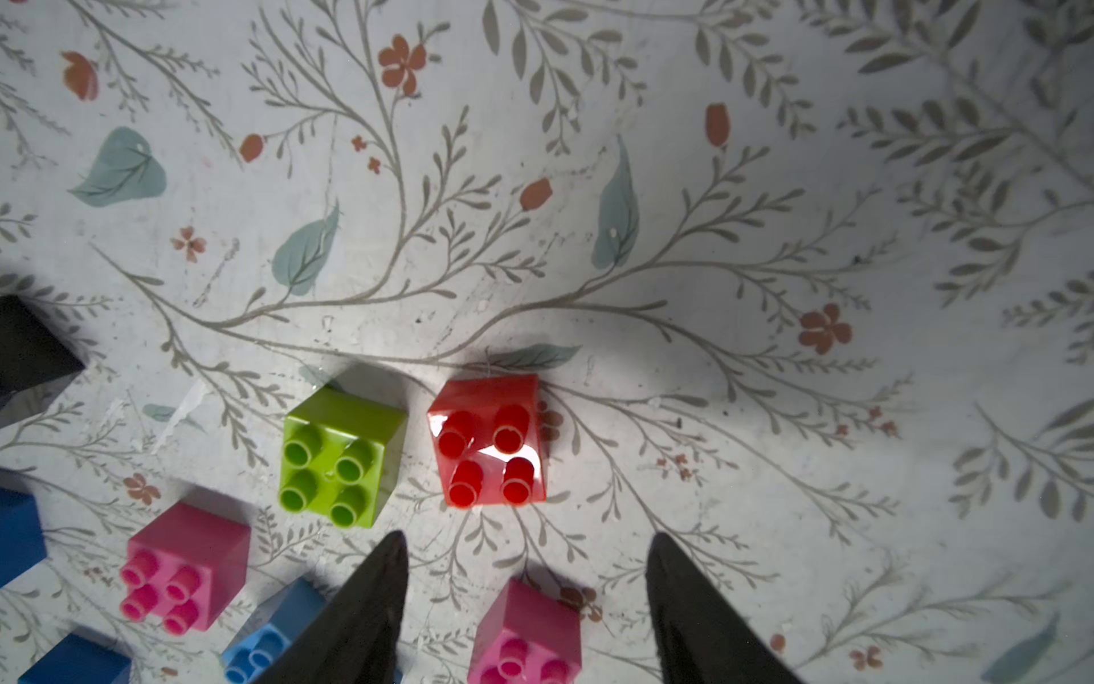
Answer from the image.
Operator: In three-dimensional space, how far apart are the red brick seen at [487, 440] and the lime green brick seen at [339, 455]? Give it in cm. Tell me briefly.
Robot: approx 4.7 centimeters
Operator: which is deeper the pink brick seen at [527, 633] or the red brick seen at [487, 440]
Answer in a sentence.
Robot: The pink brick lies farther out.
Operator: the red brick seen at [487, 440] broader than 6.4 centimeters
(yes/no)
Robot: no
